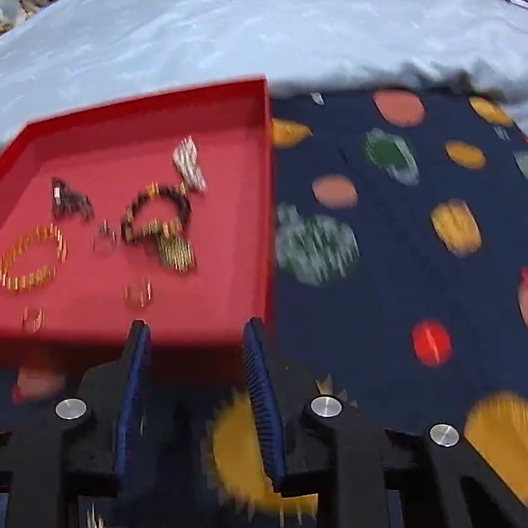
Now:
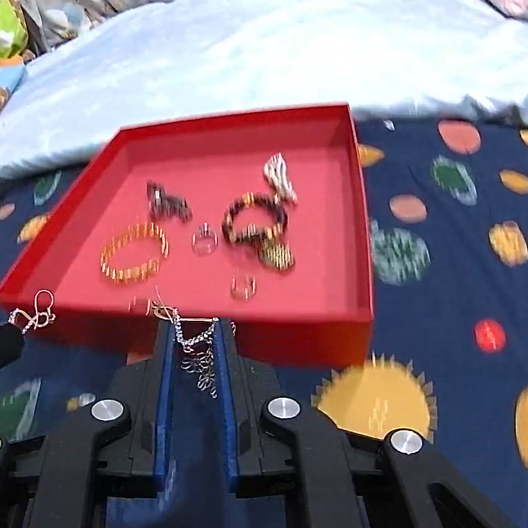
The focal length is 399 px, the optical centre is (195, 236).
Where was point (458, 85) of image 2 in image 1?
[399, 52]
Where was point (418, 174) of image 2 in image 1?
[349, 152]
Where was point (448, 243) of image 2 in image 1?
[382, 231]
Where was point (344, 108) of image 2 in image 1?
[261, 82]
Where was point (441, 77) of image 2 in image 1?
[381, 46]
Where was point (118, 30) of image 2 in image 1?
[49, 20]
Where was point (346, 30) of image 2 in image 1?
[279, 4]
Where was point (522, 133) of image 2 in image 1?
[472, 101]
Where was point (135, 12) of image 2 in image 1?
[68, 0]
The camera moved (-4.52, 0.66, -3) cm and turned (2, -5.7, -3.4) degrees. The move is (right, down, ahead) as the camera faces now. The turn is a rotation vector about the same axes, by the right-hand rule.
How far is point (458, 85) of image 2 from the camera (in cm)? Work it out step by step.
Match in image 1: (399, 52)
Lens distortion: too large to triangulate
Depth by eye ≈ 35.3 cm
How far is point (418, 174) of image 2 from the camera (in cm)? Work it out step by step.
Match in image 1: (349, 152)
Lens distortion: too large to triangulate
Depth by eye ≈ 30.5 cm
